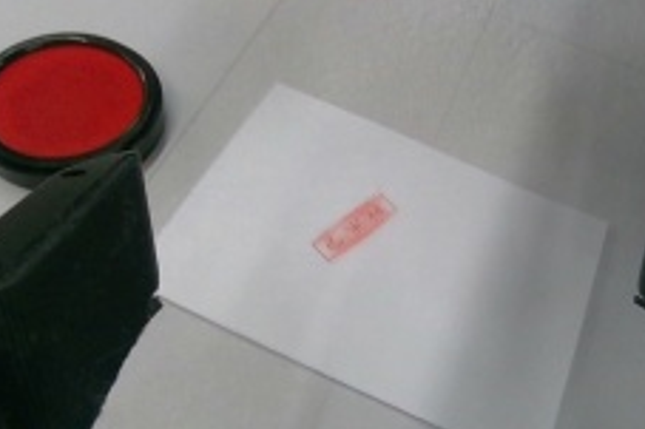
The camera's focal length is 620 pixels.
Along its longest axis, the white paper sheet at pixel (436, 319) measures 148mm.
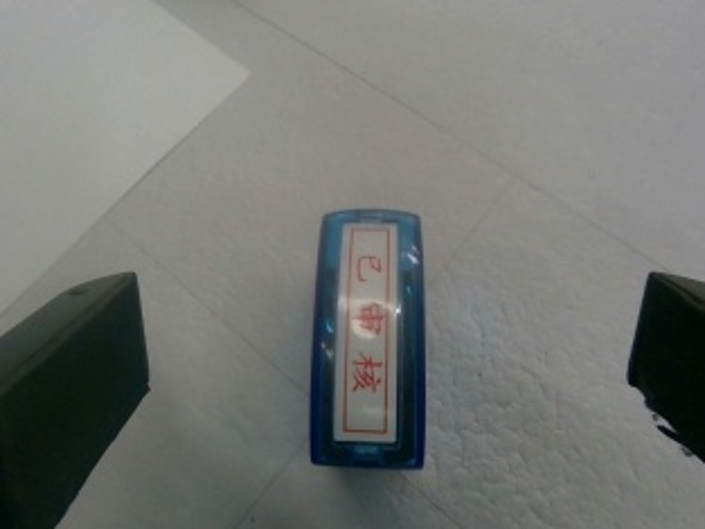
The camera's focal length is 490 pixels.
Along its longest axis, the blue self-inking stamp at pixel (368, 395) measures 46mm.
